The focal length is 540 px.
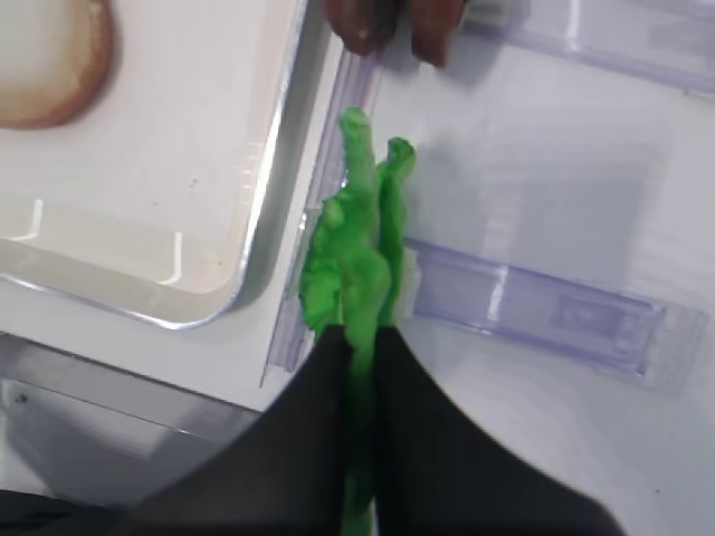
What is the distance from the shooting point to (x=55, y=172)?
10.33 inches

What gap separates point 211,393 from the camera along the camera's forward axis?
27.4cm

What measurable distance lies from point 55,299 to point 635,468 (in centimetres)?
29.1

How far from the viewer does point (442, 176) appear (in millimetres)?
247

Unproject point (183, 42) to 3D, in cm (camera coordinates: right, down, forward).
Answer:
(-8.0, -9.4, 24.9)

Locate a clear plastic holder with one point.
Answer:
(536,314)

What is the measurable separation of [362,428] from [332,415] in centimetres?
2.6

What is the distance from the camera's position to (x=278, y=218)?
25.8cm

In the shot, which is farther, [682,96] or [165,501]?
[682,96]

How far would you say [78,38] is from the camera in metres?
0.237

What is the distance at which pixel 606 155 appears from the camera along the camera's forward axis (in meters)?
0.239

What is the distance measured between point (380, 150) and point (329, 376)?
0.553 ft

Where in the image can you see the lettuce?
(355, 251)

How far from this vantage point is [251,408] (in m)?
0.276

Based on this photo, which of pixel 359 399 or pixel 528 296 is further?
pixel 528 296

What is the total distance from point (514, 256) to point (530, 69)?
0.082 meters

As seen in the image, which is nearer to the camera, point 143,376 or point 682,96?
point 682,96

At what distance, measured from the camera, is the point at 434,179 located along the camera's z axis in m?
0.248

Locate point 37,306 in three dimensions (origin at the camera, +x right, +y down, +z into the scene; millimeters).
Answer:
(-162, 28, 275)
